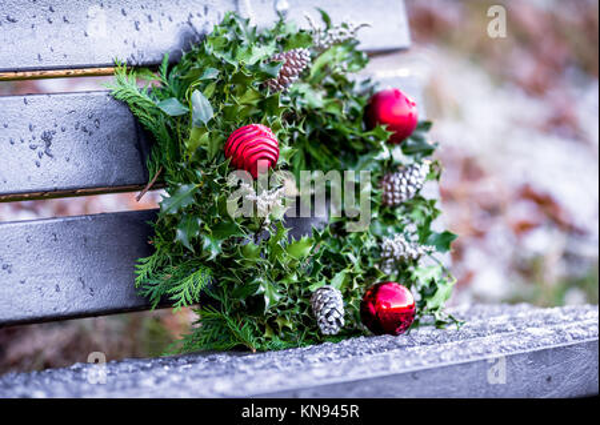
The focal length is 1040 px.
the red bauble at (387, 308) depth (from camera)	112 centimeters
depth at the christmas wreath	120 centimeters
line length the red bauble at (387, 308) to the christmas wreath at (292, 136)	23 centimeters
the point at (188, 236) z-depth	106 centimeters
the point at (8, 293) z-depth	110 centimeters
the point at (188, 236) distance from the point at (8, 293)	21 centimeters
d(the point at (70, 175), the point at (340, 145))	31 centimeters
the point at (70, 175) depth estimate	114 centimeters
